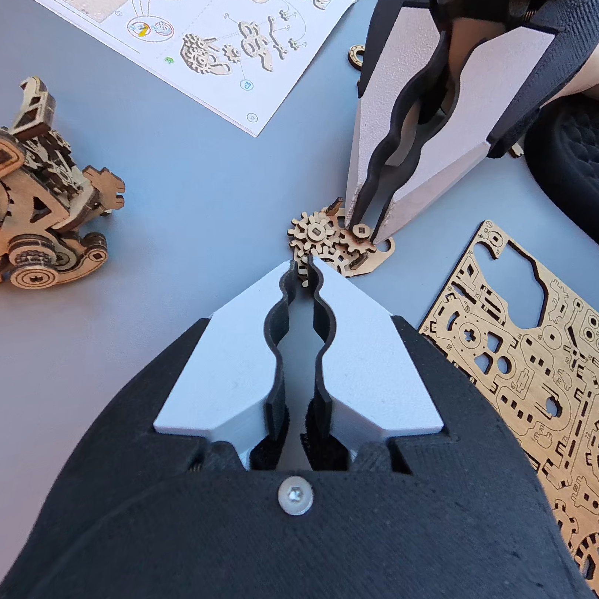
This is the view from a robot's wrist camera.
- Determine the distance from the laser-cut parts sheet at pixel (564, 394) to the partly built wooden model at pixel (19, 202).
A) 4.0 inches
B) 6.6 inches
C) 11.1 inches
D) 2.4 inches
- C
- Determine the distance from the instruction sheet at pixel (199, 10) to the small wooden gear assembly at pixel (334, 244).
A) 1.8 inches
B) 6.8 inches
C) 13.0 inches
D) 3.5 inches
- B
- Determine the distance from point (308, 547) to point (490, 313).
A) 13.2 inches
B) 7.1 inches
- B
